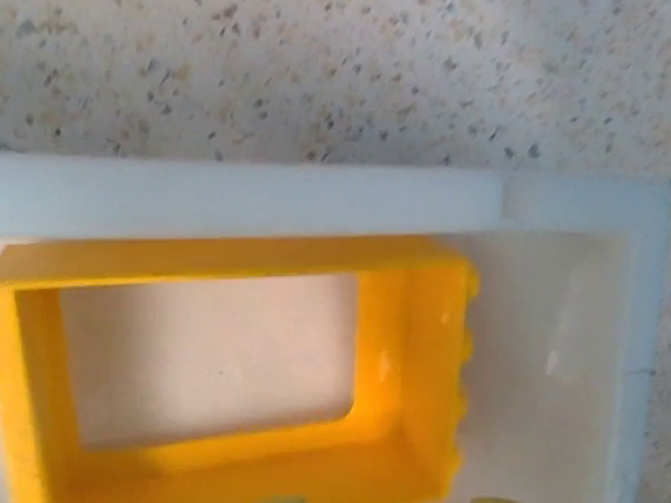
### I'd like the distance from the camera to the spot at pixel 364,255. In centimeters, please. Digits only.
15

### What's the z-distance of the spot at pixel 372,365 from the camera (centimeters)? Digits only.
18

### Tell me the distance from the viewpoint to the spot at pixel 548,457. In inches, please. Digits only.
6

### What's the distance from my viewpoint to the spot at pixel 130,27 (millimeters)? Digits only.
157

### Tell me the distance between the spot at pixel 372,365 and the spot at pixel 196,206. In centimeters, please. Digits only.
10

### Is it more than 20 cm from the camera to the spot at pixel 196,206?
no

